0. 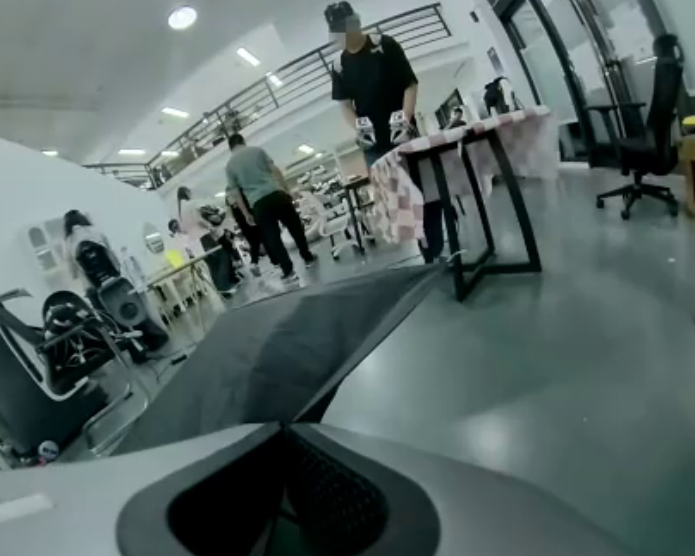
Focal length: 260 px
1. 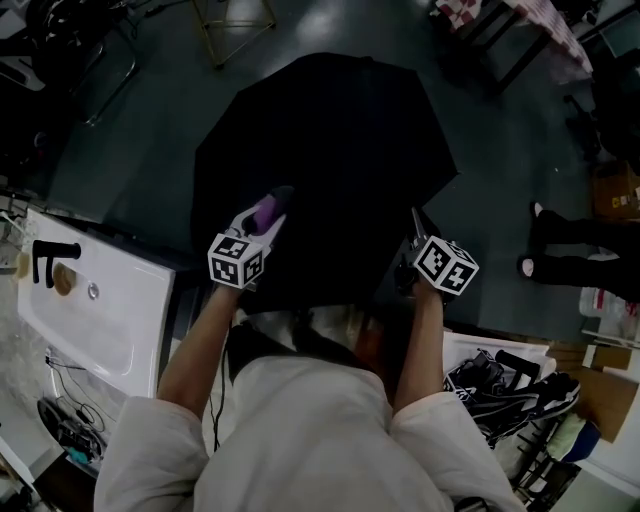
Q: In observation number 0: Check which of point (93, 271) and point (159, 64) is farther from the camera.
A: point (159, 64)
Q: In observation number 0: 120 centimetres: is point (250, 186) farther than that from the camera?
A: Yes.
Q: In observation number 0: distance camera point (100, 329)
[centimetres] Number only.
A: 93
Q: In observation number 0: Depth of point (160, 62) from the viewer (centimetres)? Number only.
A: 410
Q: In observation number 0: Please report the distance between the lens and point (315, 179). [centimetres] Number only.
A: 533
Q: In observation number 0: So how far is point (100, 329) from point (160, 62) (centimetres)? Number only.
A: 690
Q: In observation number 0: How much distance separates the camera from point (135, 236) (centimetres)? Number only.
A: 310
